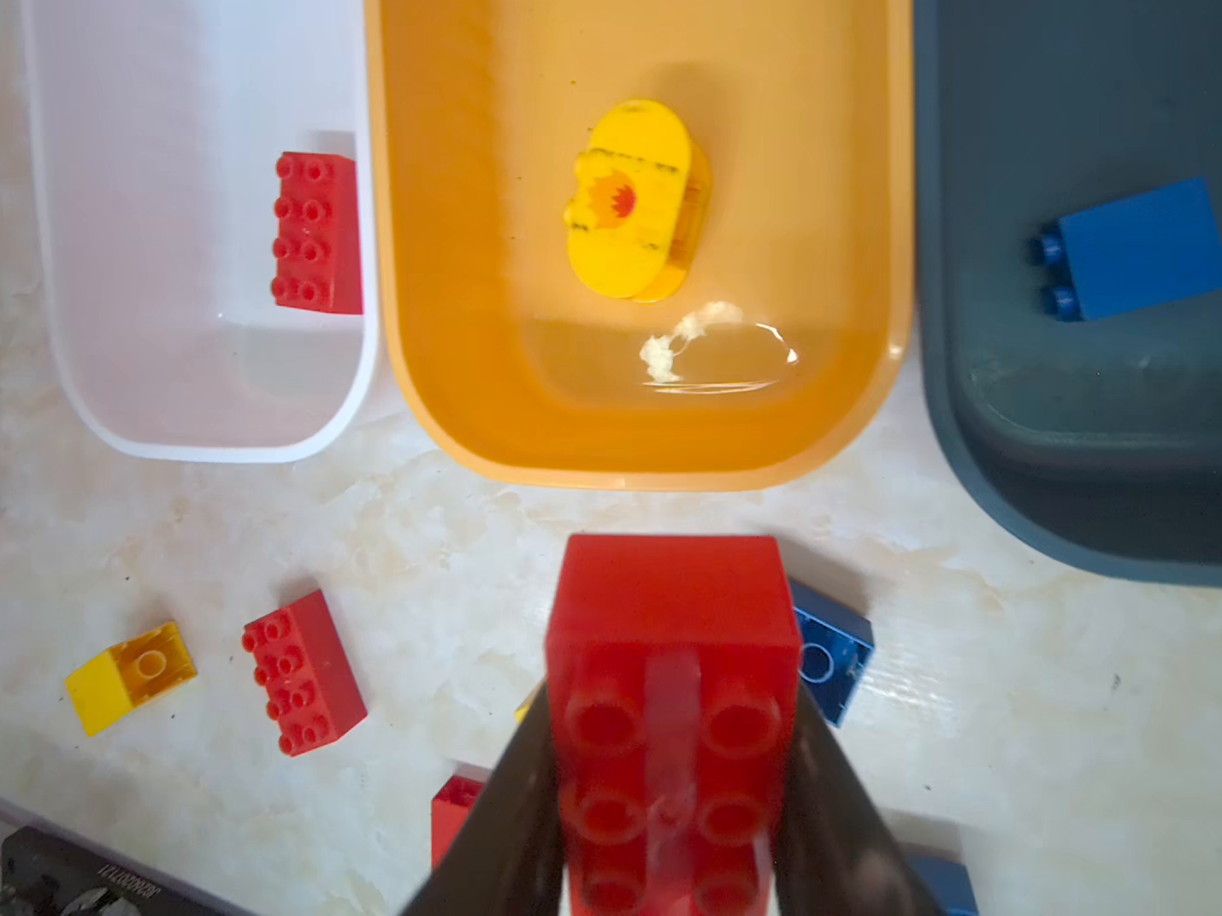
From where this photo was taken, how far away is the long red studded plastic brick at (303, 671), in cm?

Its depth is about 27.3 centimetres.

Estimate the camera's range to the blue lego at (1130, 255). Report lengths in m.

Its depth is about 0.175 metres.

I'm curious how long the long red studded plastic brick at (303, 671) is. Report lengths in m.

close to 0.063 metres

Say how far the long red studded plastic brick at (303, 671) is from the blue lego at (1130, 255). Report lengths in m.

The distance is about 0.368 metres.

